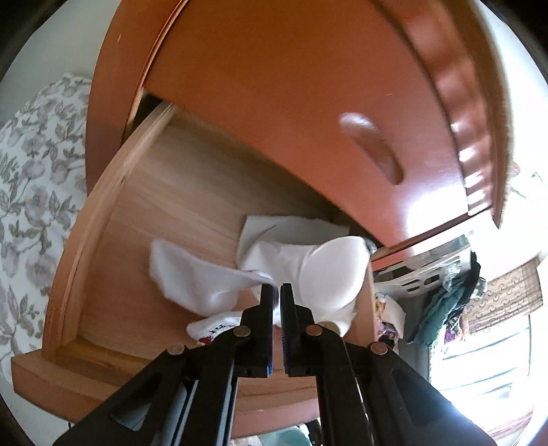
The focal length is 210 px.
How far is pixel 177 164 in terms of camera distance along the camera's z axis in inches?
8.49

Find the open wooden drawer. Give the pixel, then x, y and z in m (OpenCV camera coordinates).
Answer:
(96, 213), at (-0.109, -0.014, 0.095)

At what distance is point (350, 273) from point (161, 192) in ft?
0.749

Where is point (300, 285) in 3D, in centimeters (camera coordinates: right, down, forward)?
(2.9, 5.3, 21.7)

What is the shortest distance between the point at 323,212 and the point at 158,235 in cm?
29.2

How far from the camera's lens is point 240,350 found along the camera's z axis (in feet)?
0.224

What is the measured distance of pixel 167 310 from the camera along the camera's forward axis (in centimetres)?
15.9

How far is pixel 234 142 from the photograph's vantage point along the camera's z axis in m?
0.263

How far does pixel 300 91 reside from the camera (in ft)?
0.377

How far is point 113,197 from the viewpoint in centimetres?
12.9

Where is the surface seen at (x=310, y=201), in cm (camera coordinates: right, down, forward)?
(6.4, -6.0, 35.8)

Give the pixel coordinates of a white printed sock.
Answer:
(191, 274)

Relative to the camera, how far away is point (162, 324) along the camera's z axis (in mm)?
151

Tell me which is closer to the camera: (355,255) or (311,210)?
(355,255)

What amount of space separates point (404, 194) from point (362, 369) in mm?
196

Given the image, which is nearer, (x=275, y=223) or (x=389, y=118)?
(x=389, y=118)

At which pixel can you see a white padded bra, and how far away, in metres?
[325, 271], 0.219 metres

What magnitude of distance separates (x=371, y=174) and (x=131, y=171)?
0.225 m

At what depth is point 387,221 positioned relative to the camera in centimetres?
23.7

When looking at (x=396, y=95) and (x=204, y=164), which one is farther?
(x=204, y=164)
